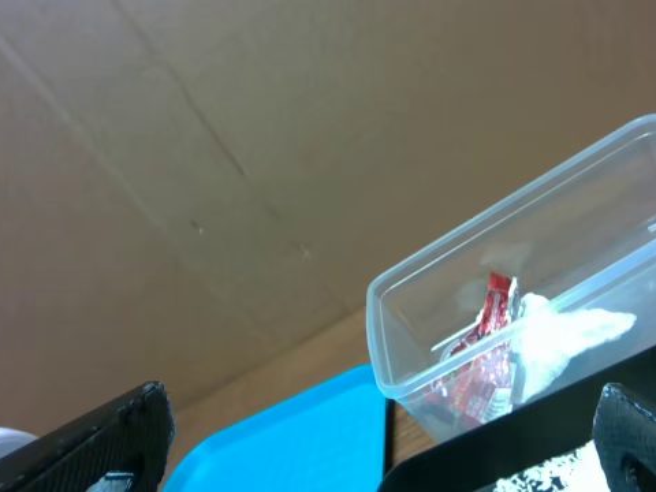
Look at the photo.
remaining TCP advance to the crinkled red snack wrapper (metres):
0.148
